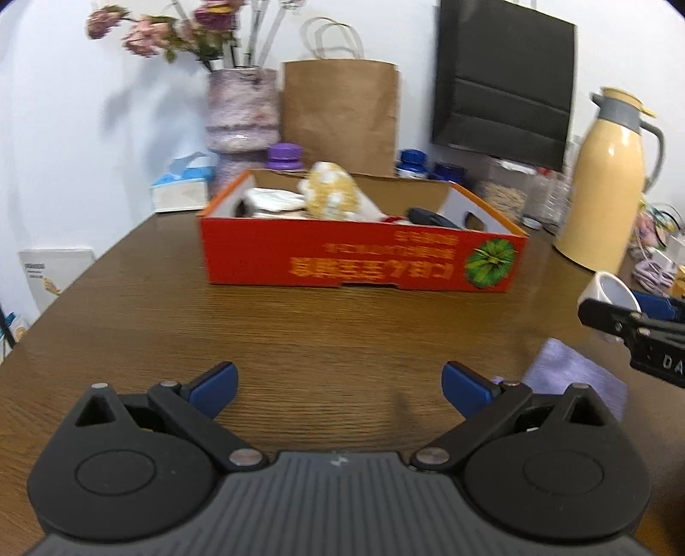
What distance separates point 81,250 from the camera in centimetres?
68.0

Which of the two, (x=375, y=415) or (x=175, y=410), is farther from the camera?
(x=375, y=415)

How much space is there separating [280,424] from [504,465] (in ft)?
0.496

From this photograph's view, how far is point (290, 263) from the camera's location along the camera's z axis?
29.1 centimetres

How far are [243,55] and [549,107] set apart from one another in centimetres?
59.0

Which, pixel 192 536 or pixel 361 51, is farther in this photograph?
pixel 361 51

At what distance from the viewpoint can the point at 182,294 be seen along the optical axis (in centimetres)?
28.4

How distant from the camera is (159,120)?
541 mm

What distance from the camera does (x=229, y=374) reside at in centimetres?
12.7

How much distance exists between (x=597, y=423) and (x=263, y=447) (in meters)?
0.162

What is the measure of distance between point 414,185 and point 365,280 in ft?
0.811

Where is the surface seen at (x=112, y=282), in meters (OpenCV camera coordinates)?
(-0.255, -0.003, 0.292)

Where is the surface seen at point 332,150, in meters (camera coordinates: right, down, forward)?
(-0.014, -0.235, 0.524)

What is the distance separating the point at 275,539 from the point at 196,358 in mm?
205

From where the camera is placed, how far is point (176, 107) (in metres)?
0.531

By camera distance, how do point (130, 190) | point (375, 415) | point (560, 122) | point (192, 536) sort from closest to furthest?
point (192, 536), point (375, 415), point (560, 122), point (130, 190)

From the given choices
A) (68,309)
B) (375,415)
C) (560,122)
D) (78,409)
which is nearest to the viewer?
(78,409)

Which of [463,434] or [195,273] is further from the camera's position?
[195,273]

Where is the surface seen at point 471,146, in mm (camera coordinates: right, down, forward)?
(223, -238, 478)

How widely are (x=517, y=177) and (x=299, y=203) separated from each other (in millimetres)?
423

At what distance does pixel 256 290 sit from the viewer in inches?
11.78

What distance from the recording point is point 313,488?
0.163 ft

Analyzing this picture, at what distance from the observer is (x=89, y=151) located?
21.69 inches
